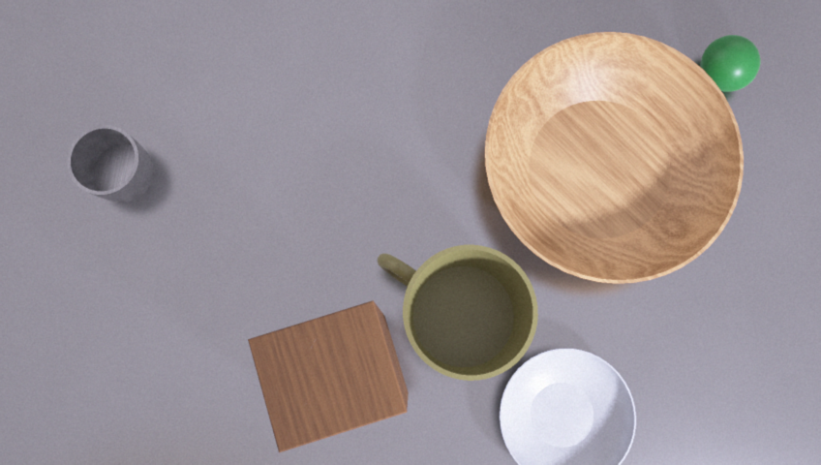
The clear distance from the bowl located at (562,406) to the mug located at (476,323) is 0.011 meters.
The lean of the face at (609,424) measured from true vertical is 62 deg.
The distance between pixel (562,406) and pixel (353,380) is 0.233 meters.
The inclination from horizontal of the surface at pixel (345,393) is 0 deg.
